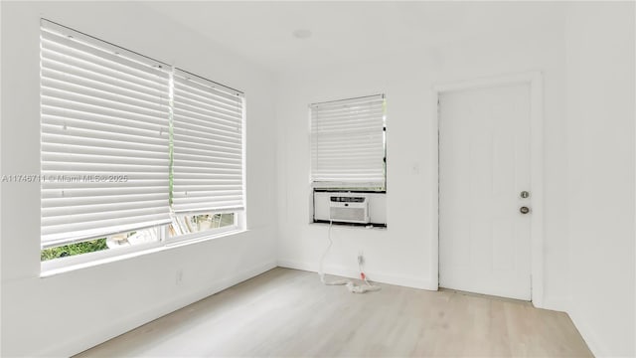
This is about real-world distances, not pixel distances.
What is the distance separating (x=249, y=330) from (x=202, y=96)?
222 centimetres

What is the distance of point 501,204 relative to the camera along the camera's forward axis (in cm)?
318

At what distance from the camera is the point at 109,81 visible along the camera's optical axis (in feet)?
7.88

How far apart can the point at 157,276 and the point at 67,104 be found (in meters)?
1.45

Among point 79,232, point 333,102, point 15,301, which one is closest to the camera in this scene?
point 15,301

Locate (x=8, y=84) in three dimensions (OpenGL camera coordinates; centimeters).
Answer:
(-179, 55, -187)

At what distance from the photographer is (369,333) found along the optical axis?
2.44m

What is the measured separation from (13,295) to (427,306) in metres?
3.00

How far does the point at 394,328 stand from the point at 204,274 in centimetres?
183

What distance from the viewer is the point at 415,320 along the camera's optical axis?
266 centimetres

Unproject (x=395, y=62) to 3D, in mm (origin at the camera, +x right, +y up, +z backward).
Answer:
(854, 1295, -3598)

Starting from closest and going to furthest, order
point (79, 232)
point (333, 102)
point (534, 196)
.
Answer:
point (79, 232)
point (534, 196)
point (333, 102)

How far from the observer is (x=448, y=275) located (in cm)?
341

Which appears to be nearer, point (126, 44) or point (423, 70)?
point (126, 44)

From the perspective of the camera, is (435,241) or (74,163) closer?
(74,163)

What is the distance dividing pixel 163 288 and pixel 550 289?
339cm

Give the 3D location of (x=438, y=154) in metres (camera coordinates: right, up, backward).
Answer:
(1.28, 0.26, -3.45)

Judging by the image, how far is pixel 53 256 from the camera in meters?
2.25

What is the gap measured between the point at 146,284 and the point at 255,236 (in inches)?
57.4

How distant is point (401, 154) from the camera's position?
356 cm

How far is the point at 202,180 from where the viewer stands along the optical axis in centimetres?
322

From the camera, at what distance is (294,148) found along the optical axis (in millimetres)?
4227

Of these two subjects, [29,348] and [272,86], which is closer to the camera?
[29,348]
